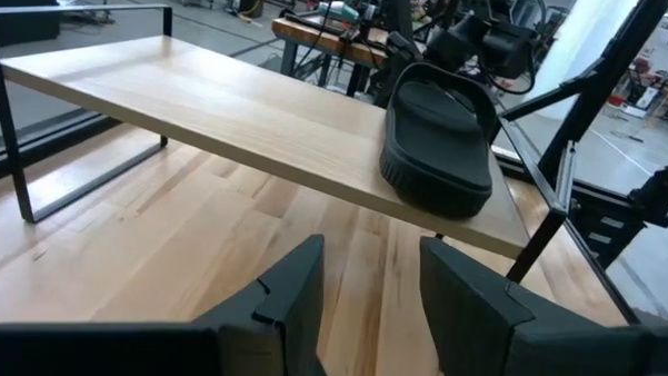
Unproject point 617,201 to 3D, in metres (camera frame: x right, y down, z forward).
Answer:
(0.619, 0.030, 0.760)

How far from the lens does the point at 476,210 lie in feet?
0.798

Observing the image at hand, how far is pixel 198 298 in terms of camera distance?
1.054 ft

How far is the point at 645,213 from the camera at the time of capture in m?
0.751

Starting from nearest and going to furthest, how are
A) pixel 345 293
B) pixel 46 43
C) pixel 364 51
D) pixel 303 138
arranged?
pixel 303 138, pixel 345 293, pixel 364 51, pixel 46 43

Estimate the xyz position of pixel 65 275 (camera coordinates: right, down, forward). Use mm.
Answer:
(-226, 73, 306)

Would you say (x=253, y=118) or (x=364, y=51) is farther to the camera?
(x=364, y=51)

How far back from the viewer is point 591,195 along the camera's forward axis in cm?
76.2

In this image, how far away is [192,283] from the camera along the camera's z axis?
33.4 cm

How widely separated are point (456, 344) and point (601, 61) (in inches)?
30.11

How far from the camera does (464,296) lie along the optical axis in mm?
74

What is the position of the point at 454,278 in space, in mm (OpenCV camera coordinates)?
(27, 20, 79)

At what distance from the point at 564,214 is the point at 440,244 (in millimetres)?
170

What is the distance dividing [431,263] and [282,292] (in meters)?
0.041

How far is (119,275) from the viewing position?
321 mm

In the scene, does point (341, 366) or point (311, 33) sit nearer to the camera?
point (341, 366)

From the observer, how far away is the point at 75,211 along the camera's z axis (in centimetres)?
37.0

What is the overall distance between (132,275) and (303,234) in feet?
0.599

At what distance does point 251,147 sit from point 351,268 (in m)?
0.209

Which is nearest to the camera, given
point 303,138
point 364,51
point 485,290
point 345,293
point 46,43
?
point 485,290

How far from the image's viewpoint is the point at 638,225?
0.756 metres

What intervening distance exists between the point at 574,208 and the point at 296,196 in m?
0.651

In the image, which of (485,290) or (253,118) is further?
(253,118)
